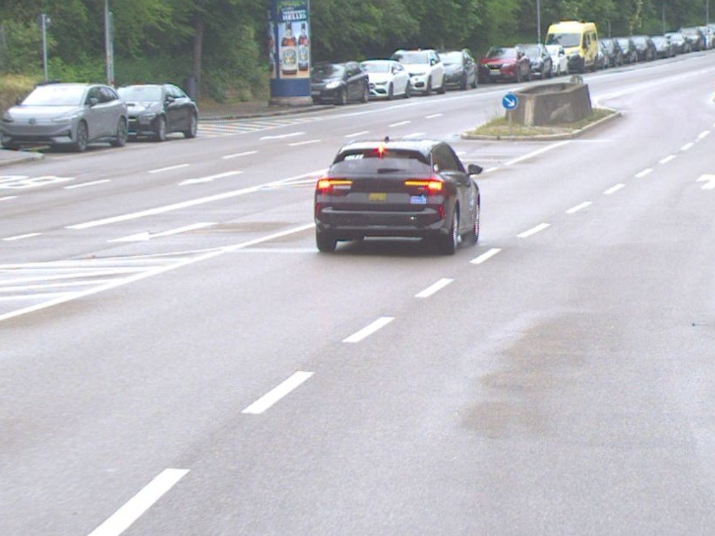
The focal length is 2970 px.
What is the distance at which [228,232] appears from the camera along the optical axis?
138ft

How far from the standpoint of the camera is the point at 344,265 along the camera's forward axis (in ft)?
115

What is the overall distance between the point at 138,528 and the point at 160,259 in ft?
76.9

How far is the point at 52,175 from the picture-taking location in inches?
2271

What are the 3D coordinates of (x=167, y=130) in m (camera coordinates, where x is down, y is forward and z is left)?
(-3.40, 74.08, 4.73)

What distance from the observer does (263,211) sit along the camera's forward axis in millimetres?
47264

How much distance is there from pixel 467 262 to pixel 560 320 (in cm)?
929

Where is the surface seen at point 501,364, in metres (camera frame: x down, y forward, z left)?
(0.72, 22.35, -1.09)

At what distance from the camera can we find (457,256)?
35969mm

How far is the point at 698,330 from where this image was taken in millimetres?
26253

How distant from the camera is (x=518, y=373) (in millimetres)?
21926

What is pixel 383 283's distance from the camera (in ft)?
105

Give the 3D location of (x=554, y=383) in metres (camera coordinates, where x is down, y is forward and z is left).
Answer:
(0.81, 20.92, -1.39)

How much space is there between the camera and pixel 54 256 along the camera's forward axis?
35.8 meters
